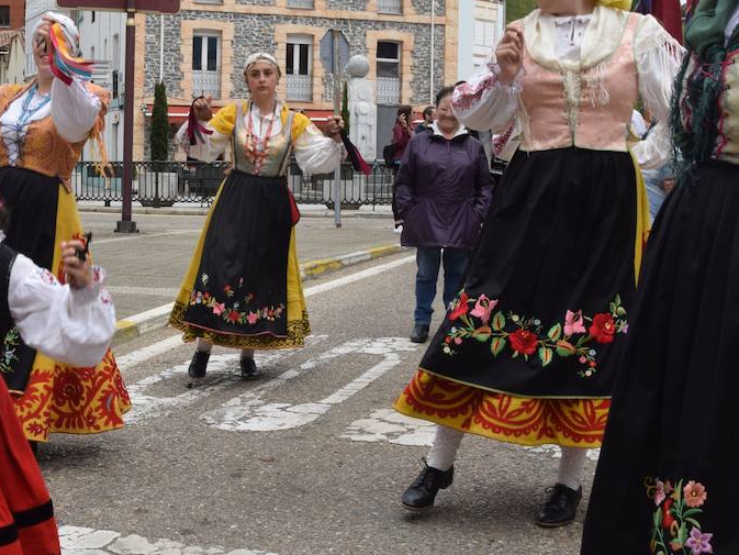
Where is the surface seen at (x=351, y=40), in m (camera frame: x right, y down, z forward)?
(-0.61, -8.35, 43.93)

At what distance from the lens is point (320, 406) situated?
6.84 metres

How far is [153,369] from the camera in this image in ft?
25.3

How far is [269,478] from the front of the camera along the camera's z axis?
5277 millimetres

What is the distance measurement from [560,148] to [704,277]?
7.21 feet

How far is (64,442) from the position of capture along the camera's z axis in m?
5.84

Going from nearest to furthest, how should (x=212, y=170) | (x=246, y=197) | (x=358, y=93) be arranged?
(x=246, y=197) → (x=212, y=170) → (x=358, y=93)

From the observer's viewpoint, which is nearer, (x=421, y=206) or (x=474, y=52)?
(x=421, y=206)

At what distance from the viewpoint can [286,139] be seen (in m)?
7.55

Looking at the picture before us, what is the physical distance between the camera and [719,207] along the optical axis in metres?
2.56

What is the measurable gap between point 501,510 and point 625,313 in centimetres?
91

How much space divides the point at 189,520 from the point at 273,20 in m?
39.6

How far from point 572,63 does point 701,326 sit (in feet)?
7.54

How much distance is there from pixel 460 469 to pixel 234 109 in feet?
10.3

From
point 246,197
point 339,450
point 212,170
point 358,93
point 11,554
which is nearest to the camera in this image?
point 11,554

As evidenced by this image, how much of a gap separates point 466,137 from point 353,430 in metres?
4.16

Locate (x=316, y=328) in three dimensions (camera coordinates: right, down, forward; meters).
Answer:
(-0.41, 0.39, 9.73)

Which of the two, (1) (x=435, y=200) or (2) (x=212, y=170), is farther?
(2) (x=212, y=170)

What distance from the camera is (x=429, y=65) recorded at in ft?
148

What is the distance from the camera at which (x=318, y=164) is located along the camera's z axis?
7534 millimetres

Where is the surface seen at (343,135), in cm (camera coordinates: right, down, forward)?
(-16, -85, 753)

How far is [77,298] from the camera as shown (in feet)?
10.7

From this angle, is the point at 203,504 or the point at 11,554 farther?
the point at 203,504
